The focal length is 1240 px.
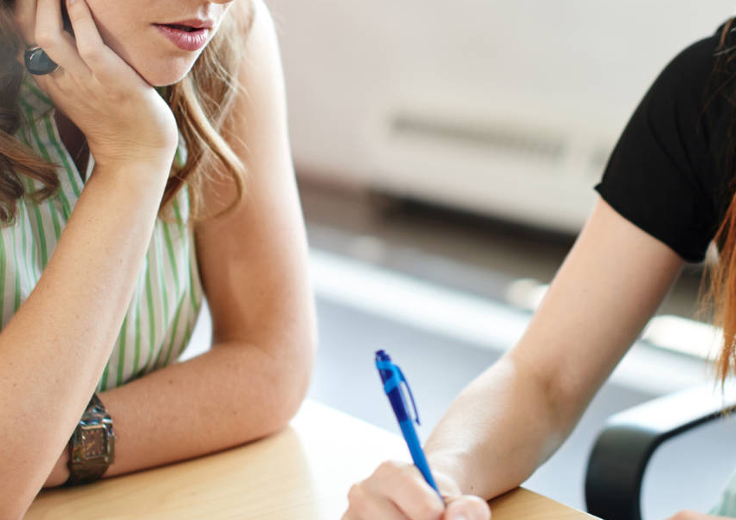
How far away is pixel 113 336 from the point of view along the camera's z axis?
1081 mm

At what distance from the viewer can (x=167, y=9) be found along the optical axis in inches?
41.1

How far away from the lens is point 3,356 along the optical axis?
1024 millimetres

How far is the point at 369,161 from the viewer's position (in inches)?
175

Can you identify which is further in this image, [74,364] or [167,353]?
[167,353]

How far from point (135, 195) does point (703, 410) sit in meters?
0.62

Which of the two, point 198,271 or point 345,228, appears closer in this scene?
point 198,271

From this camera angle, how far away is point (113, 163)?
1103 mm

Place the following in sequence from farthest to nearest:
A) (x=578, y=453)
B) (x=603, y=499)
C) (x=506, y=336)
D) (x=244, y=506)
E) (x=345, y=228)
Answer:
1. (x=345, y=228)
2. (x=506, y=336)
3. (x=578, y=453)
4. (x=603, y=499)
5. (x=244, y=506)

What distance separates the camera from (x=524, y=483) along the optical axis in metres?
1.16

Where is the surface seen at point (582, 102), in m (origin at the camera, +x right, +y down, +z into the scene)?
(0.63, -0.46, 3.60)

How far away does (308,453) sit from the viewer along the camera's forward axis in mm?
1141

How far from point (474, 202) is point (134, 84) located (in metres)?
3.01

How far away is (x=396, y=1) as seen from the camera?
416cm

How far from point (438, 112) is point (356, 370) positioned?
124cm

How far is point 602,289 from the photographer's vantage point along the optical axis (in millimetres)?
1291

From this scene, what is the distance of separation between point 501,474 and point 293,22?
3712 mm

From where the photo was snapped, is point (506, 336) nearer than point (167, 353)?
No

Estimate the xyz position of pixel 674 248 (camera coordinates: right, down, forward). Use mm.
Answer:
(326, -12, 1311)

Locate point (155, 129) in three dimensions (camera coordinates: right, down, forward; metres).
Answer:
(-0.19, -0.12, 1.11)

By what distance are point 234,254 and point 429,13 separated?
289 cm

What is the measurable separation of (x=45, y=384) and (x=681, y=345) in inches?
91.6

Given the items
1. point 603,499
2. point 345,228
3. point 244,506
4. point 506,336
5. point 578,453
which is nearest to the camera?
point 244,506
